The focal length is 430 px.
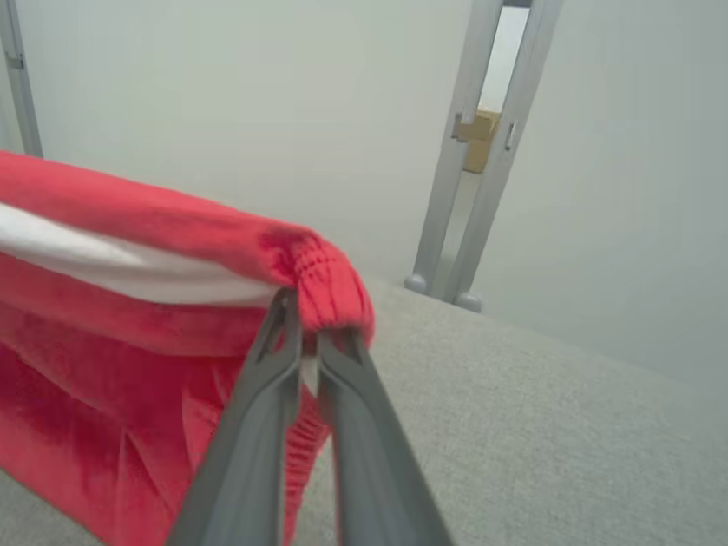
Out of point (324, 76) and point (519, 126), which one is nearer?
point (519, 126)

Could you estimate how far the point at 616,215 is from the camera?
0.609 metres

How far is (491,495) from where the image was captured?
24.1cm

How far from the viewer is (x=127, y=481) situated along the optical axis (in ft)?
0.606

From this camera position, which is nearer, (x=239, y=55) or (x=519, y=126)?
(x=519, y=126)

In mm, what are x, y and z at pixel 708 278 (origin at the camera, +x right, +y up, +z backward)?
(431, -6, -604)

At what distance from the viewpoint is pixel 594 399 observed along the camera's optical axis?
33.6 cm

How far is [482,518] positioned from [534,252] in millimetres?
496

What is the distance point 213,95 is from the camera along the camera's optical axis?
2.403 feet

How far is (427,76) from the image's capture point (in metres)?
0.616

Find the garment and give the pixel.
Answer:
[85, 387]

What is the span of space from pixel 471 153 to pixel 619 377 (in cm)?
37.5

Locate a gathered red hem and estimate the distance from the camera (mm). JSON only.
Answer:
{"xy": [328, 292], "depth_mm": 94}

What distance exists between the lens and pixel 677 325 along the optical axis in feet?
2.096

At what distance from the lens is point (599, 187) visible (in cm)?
60.2

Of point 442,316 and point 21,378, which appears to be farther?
point 442,316

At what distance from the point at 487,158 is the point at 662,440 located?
0.427 metres

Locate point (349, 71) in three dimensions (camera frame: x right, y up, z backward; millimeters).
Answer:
(-22, 305, -646)

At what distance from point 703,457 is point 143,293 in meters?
0.350
